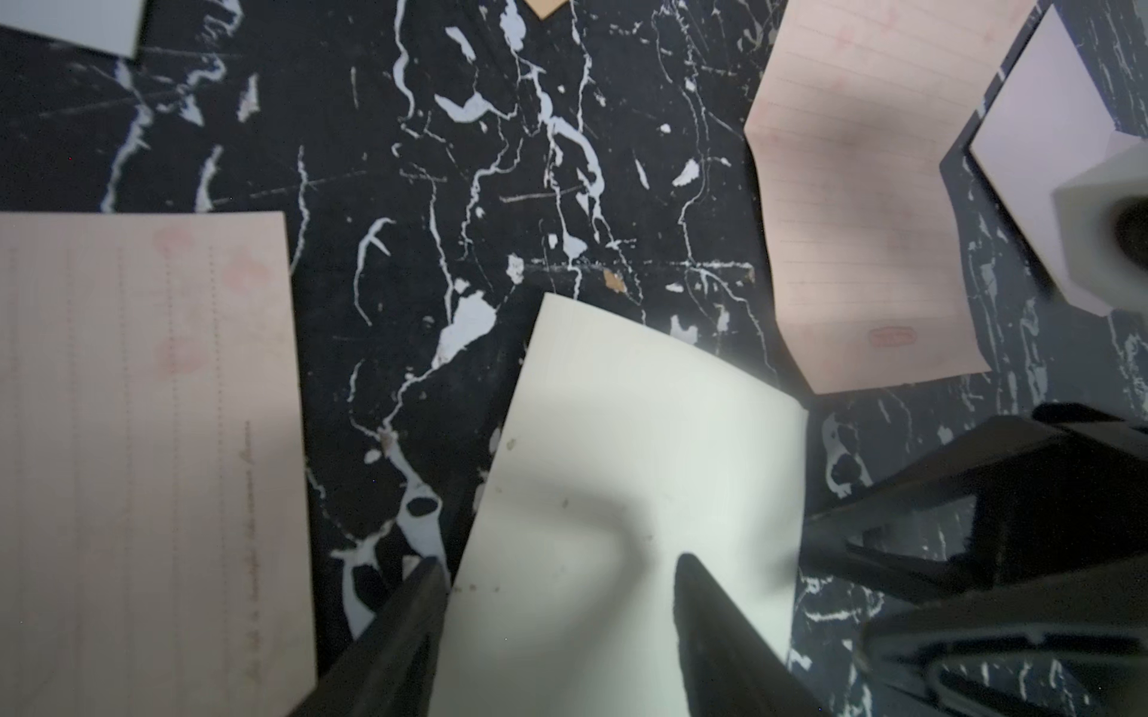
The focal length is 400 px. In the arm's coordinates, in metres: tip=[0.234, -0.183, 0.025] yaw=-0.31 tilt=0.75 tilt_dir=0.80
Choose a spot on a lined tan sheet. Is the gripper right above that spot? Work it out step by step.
Lined tan sheet: at (157, 558)
Where the gripper would land: (551, 567)
Offset right in the image ≈ -0.081 m
Offset up in the image ≈ 0.009 m
Image right, in the arm's axes = (cos(yaw), sin(yaw)) = (cos(-0.31), sin(-0.31)) = (0.952, -0.305)
Image up, in the arm's axes = (-sin(yaw), cos(yaw)) = (0.305, 0.952)
Move = offset right × image right + offset up × image up = -0.081 × (0.952, -0.305) + 0.009 × (0.305, 0.952) = (-0.074, 0.033) m
Goal = tip + move = (0.234, -0.183) + (-0.074, 0.033) = (0.160, -0.150) m
Distance to move = √((-0.074)² + 0.033²) = 0.081 m
Lined up (within 0.02 m)? 0.081 ≥ 0.02, so no
